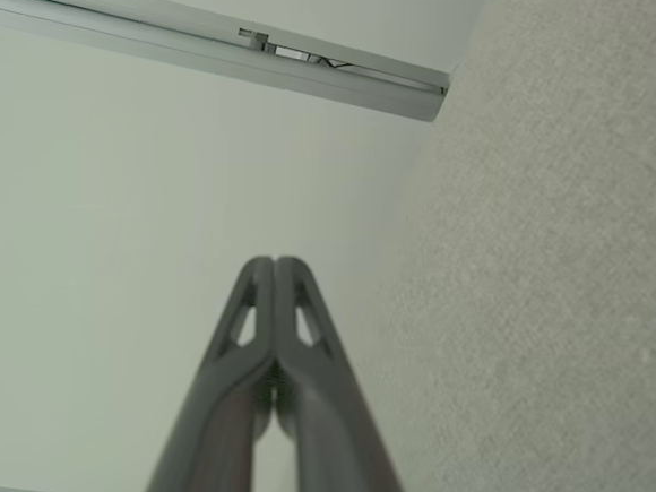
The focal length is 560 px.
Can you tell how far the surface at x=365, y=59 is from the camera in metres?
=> 0.680
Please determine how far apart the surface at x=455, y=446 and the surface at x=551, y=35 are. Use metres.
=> 0.203
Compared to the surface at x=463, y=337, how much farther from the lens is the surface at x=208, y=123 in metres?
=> 0.413
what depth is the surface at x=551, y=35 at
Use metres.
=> 0.270
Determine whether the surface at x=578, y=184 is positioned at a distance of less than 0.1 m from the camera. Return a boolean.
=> false
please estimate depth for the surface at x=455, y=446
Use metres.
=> 0.278
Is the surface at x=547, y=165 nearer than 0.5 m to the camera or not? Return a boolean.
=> true
